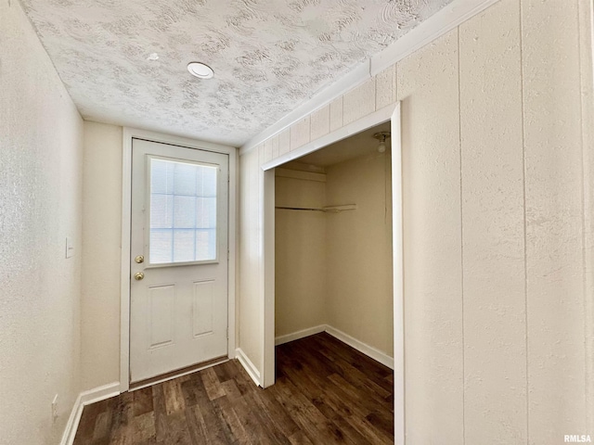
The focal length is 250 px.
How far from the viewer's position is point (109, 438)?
1.63 meters

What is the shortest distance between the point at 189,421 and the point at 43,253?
4.85 feet

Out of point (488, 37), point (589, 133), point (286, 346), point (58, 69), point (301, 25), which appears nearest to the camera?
point (589, 133)

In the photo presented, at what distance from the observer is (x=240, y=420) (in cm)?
178

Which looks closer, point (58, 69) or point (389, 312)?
point (58, 69)

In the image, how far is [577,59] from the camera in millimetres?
654

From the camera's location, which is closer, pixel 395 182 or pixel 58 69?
pixel 395 182

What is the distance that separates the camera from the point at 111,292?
206 cm

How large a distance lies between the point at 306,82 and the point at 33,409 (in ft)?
6.79

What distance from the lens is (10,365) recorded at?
892mm

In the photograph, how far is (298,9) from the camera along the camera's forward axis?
0.94m

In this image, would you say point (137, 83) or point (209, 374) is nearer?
point (137, 83)

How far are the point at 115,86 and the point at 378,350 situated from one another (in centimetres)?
313

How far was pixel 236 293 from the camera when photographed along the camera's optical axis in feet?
8.70

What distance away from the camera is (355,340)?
286 centimetres

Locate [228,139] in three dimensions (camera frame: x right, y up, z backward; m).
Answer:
(-0.67, 0.82, -2.43)

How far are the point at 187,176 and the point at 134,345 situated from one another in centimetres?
158

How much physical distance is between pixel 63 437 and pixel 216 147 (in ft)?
7.89

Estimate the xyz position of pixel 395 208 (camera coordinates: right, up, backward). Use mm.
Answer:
(440, 64, -1096)

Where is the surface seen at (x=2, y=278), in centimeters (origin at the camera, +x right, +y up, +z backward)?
(-101, -19, -84)

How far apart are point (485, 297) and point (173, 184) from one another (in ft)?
7.97

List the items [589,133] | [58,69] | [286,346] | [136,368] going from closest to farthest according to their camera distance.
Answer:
[589,133] → [58,69] → [136,368] → [286,346]

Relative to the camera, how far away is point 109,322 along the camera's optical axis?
6.72 feet
